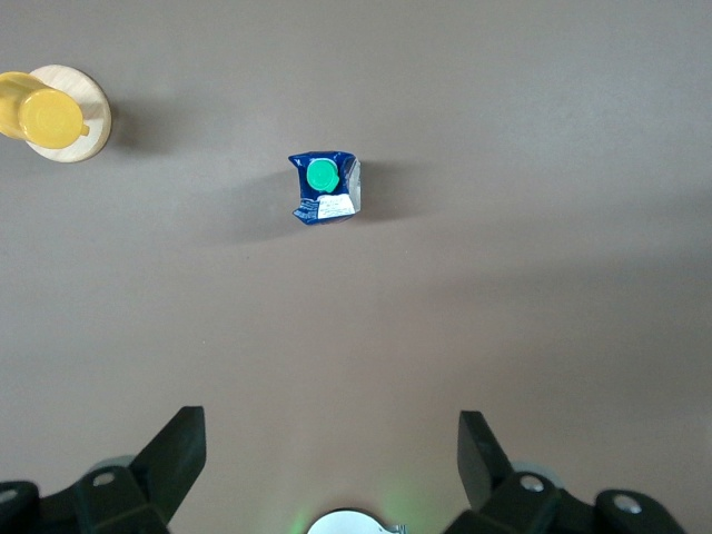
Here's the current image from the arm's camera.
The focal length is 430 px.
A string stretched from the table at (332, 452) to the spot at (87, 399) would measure 40.8 cm.
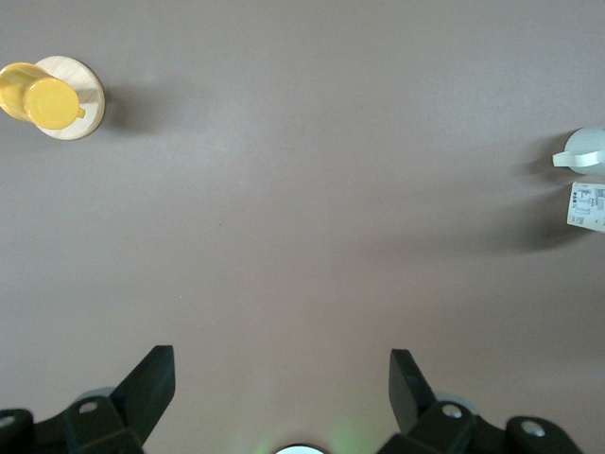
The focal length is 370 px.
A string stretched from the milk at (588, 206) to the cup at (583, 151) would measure 8.5 cm.
